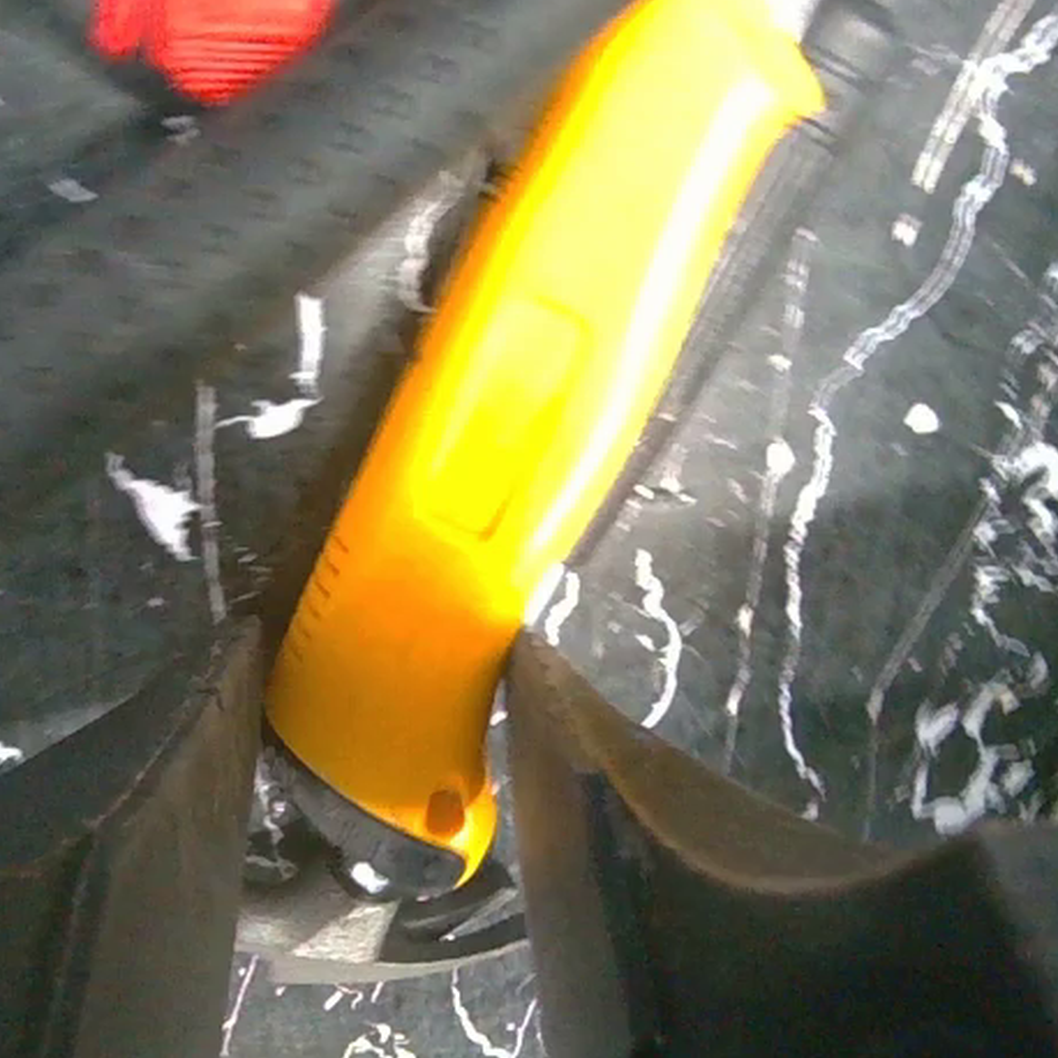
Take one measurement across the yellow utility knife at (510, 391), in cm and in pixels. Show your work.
Real size ~ 3.0 cm
Opposite edges: (419, 345), (631, 453)
Size in the image = sqrt((631 - 419)**2 + (453 - 345)**2) = 238 px
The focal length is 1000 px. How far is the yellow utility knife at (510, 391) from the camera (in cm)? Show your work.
Depth = focal length * real size / size in the image = 1000 * 3.0 / 238 = 12.6 cm
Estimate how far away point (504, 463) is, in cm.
12.3
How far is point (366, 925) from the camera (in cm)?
16.6
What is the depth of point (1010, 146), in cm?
14.6
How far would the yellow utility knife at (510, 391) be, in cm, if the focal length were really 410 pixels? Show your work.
Depth = focal length * real size / size in the image = 410 * 3.0 / 238 = 5.2 cm
